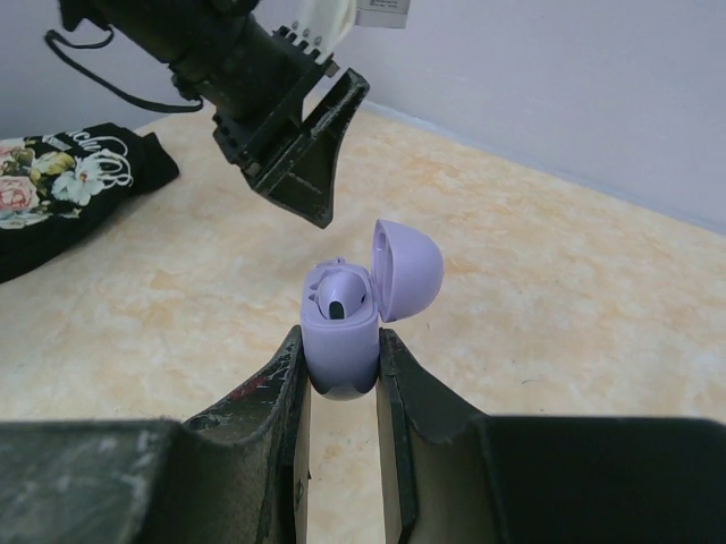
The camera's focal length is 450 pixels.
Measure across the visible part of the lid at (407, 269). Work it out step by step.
Physical size ≈ 2.4 cm
Edges: (407, 227), (407, 316)
Apparent size = 316 − 227 = 89 px
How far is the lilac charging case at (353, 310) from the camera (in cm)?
12.0
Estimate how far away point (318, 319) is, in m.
0.11
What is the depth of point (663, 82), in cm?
49.9
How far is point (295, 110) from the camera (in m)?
0.28
